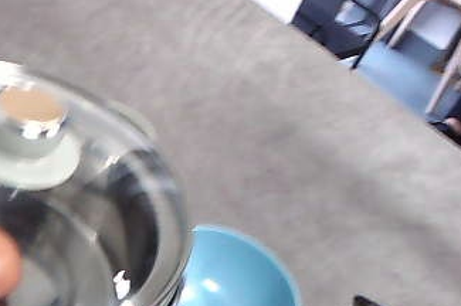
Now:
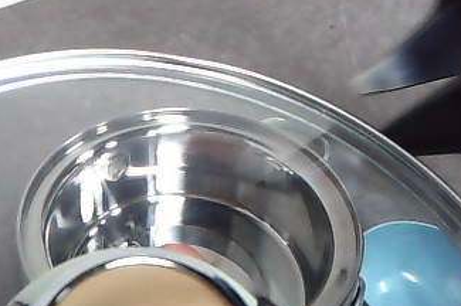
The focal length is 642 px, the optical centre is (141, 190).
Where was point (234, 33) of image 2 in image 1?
[43, 38]
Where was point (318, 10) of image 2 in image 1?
[125, 35]
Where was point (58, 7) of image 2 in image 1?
out of view
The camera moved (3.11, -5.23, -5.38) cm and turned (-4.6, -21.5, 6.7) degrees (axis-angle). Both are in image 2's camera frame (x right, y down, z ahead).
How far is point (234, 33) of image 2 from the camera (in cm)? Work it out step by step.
Same point in image 1: (43, 38)
Lens distortion: small
Corrected for the turn = (43, 38) rotated by (4.6, 21.5, -6.7) degrees = (266, -21)
Disparity in y = -21 - 33 = -54 px
Pixels from centre = -21 - 190 = -211 px
Depth = (focal length * move down - pixels from centre * move ahead) / disparity = (642 * (-5.23) - (-211) * (-5.38)) / (-54) = (-3357.66 - 1135.18) / (-54) = -4492.84 / (-54) = 83.2 cm
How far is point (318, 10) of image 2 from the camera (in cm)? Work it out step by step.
Same point in image 1: (125, 35)
Lens distortion: small
Corrected for the turn = (125, 35) rotated by (4.6, 21.5, -6.7) degrees = (354, -44)
Disparity in y = -44 - 10 = -54 px
Pixels from centre = -44 - 190 = -234 px
Depth = (focal length * move down - pixels from centre * move ahead) / disparity = (642 * (-5.23) - (-234) * (-5.38)) / (-54) = (-3357.66 - 1258.92) / (-54) = -4616.58 / (-54) = 85.5 cm
